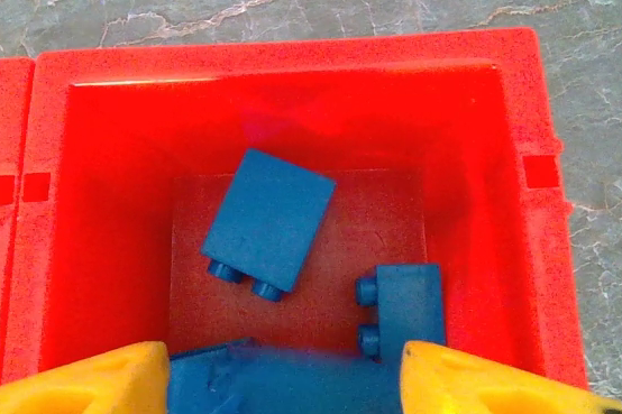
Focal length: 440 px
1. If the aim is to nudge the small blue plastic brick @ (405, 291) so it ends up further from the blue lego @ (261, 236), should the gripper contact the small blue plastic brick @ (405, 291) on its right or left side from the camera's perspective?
Left
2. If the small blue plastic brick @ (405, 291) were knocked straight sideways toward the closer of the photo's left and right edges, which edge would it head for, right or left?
Right
